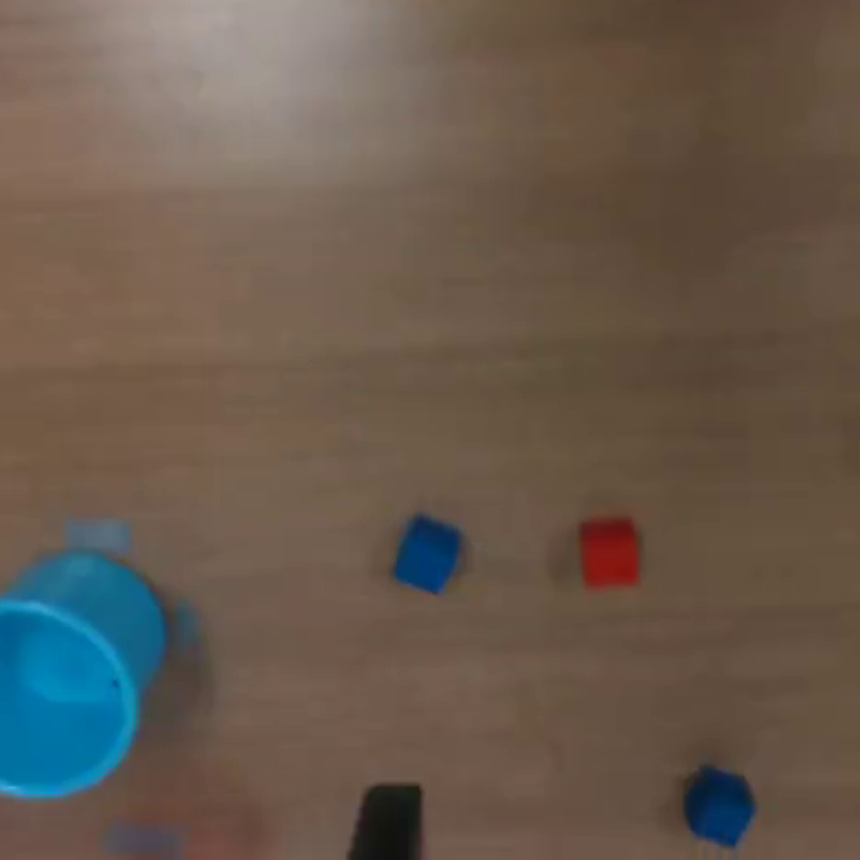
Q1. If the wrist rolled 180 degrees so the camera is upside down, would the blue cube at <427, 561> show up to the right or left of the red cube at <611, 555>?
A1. right

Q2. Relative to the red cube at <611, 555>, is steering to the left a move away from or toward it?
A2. away from

